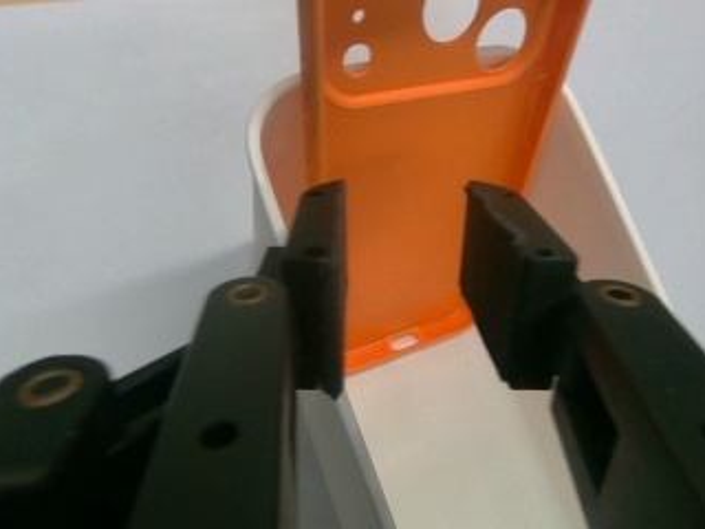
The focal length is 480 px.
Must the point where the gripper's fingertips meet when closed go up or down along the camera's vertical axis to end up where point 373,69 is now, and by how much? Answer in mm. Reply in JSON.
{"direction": "up", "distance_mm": 44}

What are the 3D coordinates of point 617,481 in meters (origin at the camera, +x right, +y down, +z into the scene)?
(0.036, 0.029, 0.062)

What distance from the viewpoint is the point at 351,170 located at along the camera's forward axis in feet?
0.437

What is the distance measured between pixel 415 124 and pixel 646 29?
25.9 cm

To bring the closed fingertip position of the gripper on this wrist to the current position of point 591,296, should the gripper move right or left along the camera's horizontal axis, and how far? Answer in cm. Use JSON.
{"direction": "right", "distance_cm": 3.0}

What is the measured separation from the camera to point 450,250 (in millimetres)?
173

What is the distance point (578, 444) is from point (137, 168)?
18.8 cm

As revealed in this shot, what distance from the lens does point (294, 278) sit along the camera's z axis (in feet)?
0.258

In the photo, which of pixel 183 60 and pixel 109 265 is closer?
pixel 109 265

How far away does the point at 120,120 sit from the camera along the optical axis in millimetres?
202

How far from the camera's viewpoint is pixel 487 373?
0.672ft

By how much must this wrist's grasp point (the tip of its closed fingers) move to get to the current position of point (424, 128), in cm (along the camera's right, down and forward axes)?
(1.0, -3.3, 2.5)

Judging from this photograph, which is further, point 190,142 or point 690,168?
point 690,168

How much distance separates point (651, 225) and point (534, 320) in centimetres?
21.2

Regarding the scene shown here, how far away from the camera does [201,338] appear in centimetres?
6.8

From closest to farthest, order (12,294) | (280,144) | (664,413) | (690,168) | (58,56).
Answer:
(664,413) → (280,144) → (12,294) → (58,56) → (690,168)

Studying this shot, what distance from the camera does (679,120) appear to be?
0.912 feet

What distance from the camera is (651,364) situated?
62 millimetres

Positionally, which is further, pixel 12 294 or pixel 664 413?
pixel 12 294

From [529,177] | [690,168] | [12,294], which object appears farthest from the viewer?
[690,168]

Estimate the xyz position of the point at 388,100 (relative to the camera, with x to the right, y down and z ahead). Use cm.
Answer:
(0.9, -4.2, 12.3)

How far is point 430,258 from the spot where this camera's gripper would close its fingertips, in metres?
0.068

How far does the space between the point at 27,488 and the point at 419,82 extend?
115mm

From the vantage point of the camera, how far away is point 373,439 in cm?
18.8

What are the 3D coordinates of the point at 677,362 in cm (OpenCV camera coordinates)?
(4.4, 1.3, 6.3)

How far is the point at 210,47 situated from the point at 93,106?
57 mm

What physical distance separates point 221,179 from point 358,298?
8.1 centimetres
